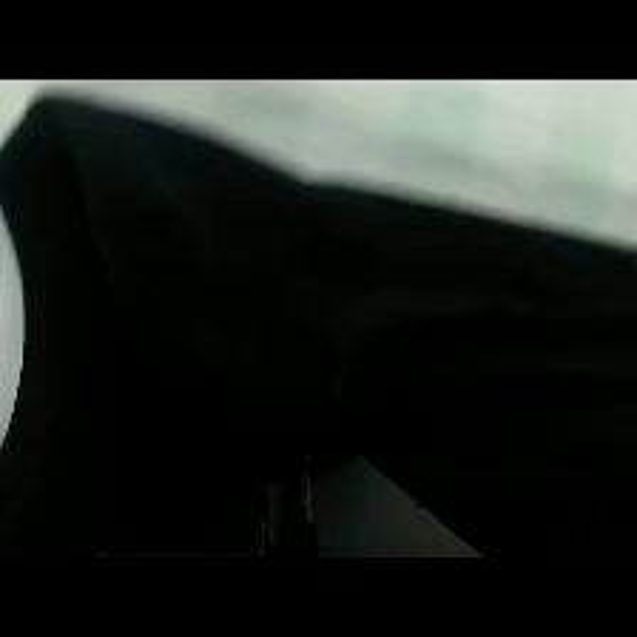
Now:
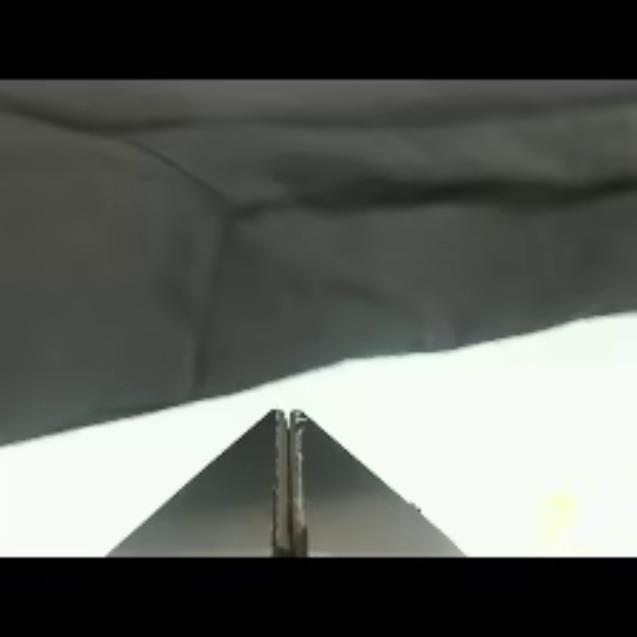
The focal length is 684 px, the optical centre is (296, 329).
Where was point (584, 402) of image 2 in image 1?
out of view
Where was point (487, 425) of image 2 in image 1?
out of view
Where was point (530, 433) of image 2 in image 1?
out of view
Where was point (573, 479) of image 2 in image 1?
out of view
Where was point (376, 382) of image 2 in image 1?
out of view
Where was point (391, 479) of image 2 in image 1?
out of view
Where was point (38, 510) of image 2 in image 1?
out of view
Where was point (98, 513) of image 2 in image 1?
out of view
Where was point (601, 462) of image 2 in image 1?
out of view
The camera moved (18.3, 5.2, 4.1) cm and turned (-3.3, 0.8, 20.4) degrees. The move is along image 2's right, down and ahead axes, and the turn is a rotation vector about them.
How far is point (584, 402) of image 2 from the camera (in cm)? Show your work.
Match in image 1: out of view, so can't triangulate
Estimated depth ≈ 42.5 cm
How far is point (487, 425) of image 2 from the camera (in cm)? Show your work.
Match in image 1: out of view, so can't triangulate
Estimated depth ≈ 39.2 cm
